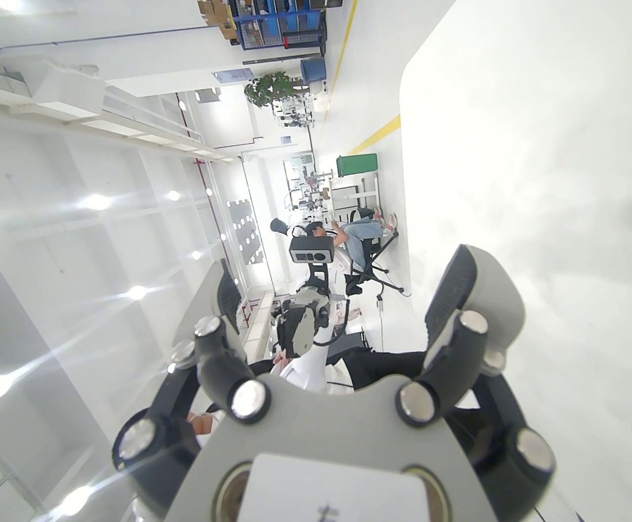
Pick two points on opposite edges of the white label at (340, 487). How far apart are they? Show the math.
Physical size: about 3.6 cm
Edge pixels: (246, 487), (424, 487)
Size in pixels = 424 - 246 = 178 px
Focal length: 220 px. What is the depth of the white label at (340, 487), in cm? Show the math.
Depth = focal length * physical size / size in pixels = 220 * 3.6 / 178 = 4.4 cm
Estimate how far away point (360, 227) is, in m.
2.387
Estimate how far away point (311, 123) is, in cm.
626.8
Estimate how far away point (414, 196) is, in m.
0.486
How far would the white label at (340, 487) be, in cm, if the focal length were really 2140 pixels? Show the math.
Depth = focal length * physical size / size in pixels = 2140 * 3.6 / 178 = 43.3 cm
